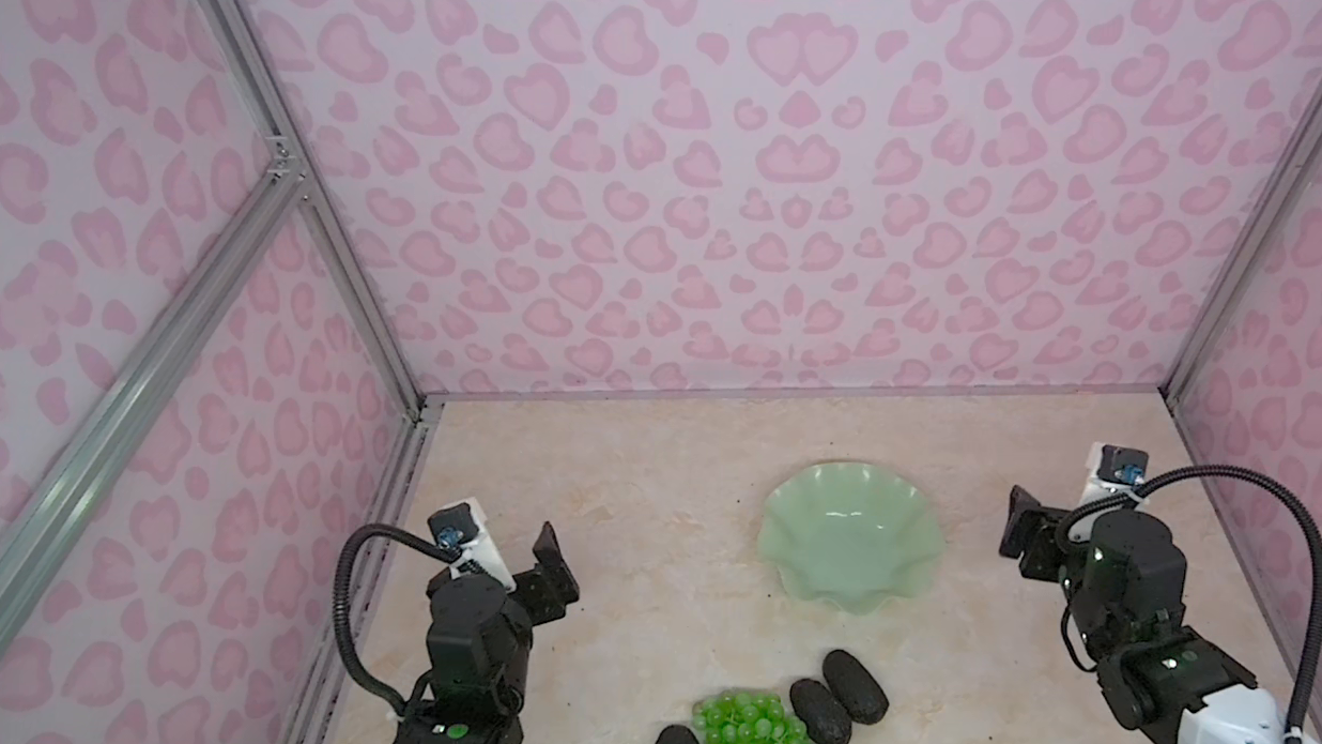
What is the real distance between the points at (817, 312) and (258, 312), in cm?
70.7
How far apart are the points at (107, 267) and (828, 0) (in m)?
0.740
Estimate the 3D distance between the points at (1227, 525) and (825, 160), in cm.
75.4
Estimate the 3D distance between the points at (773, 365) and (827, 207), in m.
0.278
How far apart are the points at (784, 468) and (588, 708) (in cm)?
41.9
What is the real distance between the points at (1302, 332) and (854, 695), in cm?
71.8
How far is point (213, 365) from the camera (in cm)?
84.6
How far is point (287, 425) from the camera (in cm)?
97.4
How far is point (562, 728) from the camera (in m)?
0.930
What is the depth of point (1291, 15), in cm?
85.7
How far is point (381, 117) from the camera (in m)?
0.932
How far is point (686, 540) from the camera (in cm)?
106.8
